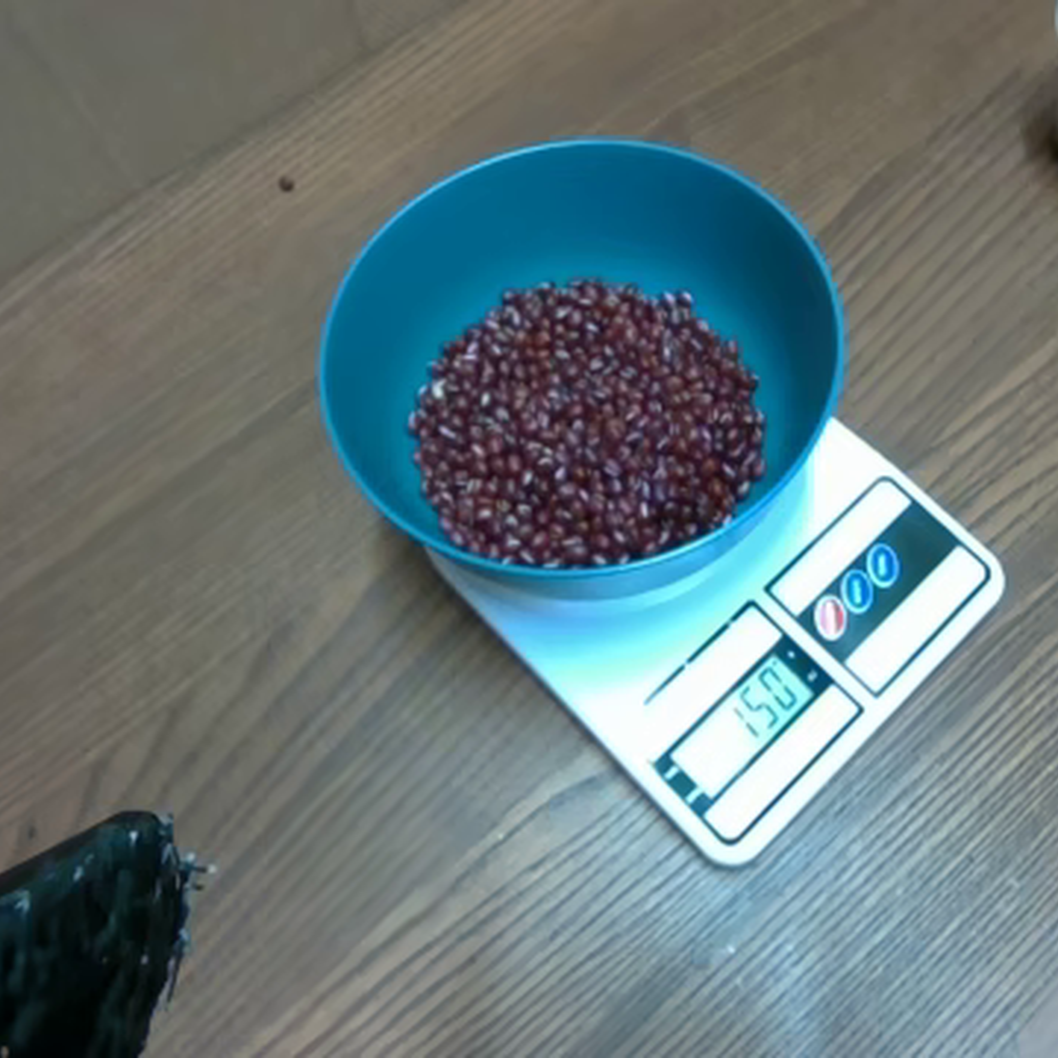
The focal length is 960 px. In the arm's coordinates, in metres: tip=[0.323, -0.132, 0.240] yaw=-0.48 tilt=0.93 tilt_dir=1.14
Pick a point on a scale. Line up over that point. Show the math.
Scale: pixel (880, 636)
Where the gripper would land: (687, 972)
Gap right in the picture ≈ 0.070 m
Gap up in the picture ≈ 0.110 m
Picture right, in the arm's axes = (cos(yaw), sin(yaw)) = (cos(-0.48), sin(-0.48)) = (0.887, -0.462)
Picture up, in the arm's axes = (-sin(yaw), cos(yaw)) = (0.462, 0.887)
Move = gap right × picture right + gap up × picture up = 0.070 × (0.887, -0.462) + 0.110 × (0.462, 0.887) = (0.113, 0.065) m
New position = tip + move = (0.323, -0.132) + (0.113, 0.065) = (0.436, -0.067) m
Distance to move = √(0.113² + 0.065²) = 0.130 m
Lined up already (within 0.02 m)? 0.130 ≥ 0.02, so no
